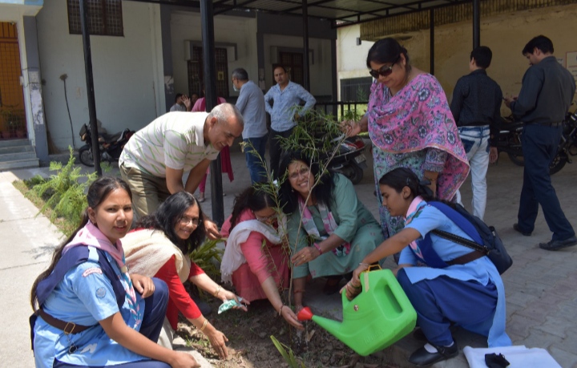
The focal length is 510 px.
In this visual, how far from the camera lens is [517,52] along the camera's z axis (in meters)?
10.2

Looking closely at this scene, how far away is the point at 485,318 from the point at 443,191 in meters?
0.90

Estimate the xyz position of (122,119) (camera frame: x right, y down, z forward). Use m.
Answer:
(-3.78, -1.48, 11.52)

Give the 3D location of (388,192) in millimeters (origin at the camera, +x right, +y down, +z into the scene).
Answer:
(524, 46, 2660)

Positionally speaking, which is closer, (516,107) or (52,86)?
(516,107)

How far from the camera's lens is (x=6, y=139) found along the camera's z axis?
35.9ft

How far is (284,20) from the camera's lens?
1326 cm

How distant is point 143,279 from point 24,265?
2438mm

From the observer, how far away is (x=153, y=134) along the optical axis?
10.9 feet

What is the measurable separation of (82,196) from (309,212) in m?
2.73

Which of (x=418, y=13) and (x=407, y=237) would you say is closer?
(x=407, y=237)

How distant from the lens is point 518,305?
10.1ft

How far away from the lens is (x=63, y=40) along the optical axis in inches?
423

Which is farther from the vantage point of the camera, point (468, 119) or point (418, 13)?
point (418, 13)

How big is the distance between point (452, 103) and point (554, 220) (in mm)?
1264

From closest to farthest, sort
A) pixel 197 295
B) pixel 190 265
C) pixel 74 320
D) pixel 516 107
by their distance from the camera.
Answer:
pixel 74 320
pixel 190 265
pixel 197 295
pixel 516 107

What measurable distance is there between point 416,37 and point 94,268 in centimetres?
1147

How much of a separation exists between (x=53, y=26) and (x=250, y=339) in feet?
32.1

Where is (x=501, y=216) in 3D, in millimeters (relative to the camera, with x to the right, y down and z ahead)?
(2240, 338, 5332)

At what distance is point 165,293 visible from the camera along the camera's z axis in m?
2.45

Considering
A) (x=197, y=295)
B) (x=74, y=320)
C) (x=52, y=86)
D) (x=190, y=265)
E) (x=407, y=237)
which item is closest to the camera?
(x=74, y=320)

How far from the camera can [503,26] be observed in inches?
409

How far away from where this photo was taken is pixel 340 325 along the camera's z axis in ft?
8.41
